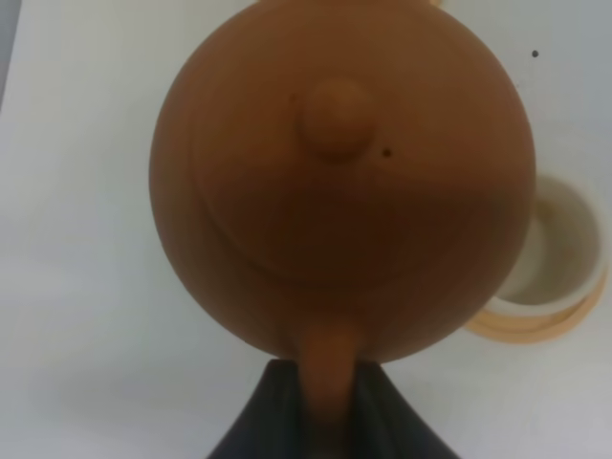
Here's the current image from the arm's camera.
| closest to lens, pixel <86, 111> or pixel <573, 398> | pixel <573, 398> |
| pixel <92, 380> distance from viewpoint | 27 centimeters |
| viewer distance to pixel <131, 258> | 27 centimeters |
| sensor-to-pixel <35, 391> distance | 27 centimeters |
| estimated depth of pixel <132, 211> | 27 centimeters |
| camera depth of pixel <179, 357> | 26 centimeters |
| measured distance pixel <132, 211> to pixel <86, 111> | 5 centimeters |
